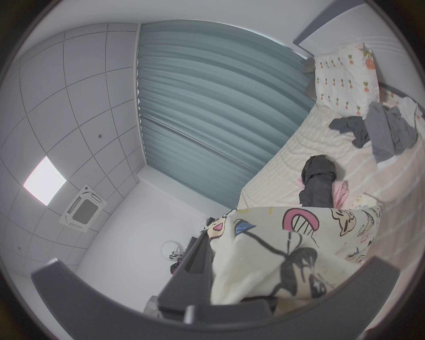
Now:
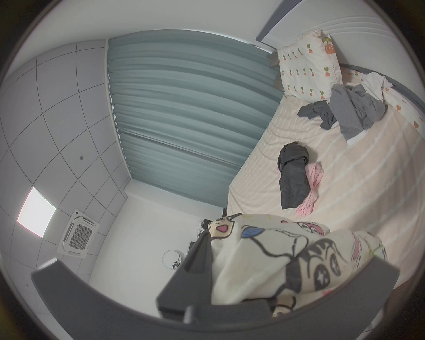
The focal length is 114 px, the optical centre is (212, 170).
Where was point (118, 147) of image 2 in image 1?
[138, 132]
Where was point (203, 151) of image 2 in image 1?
[221, 149]
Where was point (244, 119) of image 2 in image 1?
[269, 123]
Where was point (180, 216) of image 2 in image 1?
[187, 209]
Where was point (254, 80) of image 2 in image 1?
[286, 84]
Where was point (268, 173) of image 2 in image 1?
[287, 183]
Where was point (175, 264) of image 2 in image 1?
[172, 255]
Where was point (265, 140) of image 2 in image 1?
[288, 147]
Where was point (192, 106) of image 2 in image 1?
[217, 101]
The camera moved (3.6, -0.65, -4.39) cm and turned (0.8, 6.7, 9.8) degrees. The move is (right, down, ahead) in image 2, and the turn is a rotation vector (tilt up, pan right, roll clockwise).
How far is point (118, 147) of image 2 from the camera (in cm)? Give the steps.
In image 1: (138, 132)
Lens distortion: too large to triangulate
Depth ~ 213.6 cm
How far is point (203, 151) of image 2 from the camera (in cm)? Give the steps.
In image 1: (221, 149)
Lens distortion: small
With the camera's turn undone = (221, 149) rotated by (-0.8, -6.7, -9.8) degrees = (204, 151)
Parallax in x = 204 - 203 = 1 px, too small to triangulate
Depth ~ 193.8 cm
